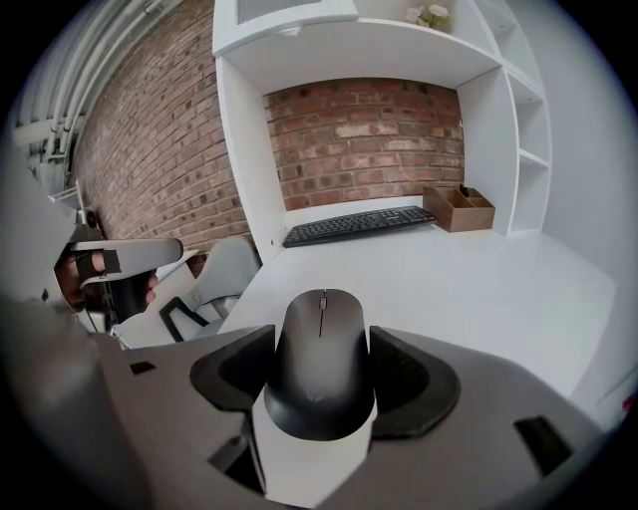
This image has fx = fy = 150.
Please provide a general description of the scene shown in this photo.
A gripper holds a dark computer mouse in front of a white desk with built-in shelving. A black keyboard and a brown box rest at the back of the desk, and flowers are visible on a shelf above. A grey chair and a red brick wall appear to the left.
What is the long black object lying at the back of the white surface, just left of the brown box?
It is a black computer keyboard.
What distance is the surface at (228, 167) from the camera at, in meters? No need to be exact. Just the number.
0.52
What's the distance to the surface at (317, 280) from the camera position, in meters? No need to be exact. Just the number.
0.28
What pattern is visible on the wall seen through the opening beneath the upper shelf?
Reddish brickwork with mortar lines
What's the depth to the computer mouse located at (321, 365), in meters? No need to be exact. Just the number.
0.07
